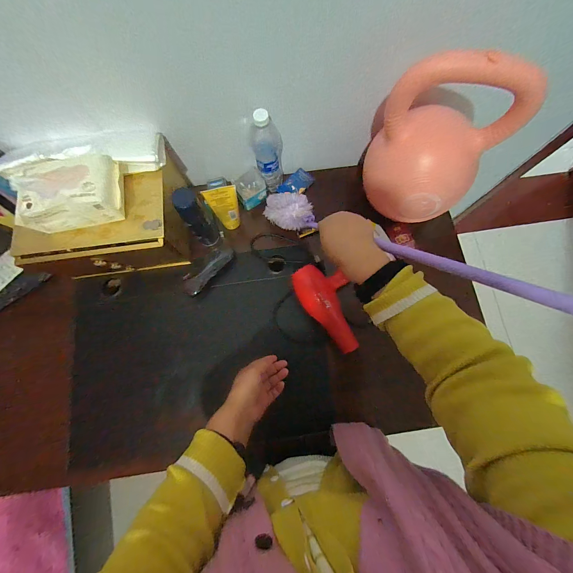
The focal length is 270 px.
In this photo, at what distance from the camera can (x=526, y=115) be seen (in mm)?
469

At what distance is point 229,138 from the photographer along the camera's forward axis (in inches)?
34.87

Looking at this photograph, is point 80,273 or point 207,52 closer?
point 80,273

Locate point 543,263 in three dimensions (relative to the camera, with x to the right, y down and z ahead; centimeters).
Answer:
(52.3, -4.7, 54.7)

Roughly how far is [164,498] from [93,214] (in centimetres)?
48.6

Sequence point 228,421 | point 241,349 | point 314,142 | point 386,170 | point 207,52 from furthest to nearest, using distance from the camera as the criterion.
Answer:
point 314,142
point 207,52
point 241,349
point 386,170
point 228,421

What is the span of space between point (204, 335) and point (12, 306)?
1.633 feet

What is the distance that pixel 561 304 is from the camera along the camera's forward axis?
23.7 centimetres

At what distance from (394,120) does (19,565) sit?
158.7 centimetres

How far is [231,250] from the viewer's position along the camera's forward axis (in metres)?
0.691

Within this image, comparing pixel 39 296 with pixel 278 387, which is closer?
pixel 278 387

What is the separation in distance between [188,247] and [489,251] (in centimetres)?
74.7

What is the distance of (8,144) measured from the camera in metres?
0.576

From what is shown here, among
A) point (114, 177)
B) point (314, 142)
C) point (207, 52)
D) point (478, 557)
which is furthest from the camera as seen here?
point (314, 142)

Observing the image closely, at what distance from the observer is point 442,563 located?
183mm

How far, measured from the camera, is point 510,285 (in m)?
0.272

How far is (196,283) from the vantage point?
0.671 m

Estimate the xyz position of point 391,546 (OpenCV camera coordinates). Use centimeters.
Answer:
(8.6, 21.4, 22.1)

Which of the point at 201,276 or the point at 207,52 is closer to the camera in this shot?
the point at 201,276

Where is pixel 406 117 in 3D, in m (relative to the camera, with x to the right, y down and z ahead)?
(0.228, -0.322, 0.512)

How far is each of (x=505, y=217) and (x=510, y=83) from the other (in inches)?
34.87

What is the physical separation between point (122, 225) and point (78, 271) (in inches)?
9.18

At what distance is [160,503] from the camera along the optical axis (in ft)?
0.966
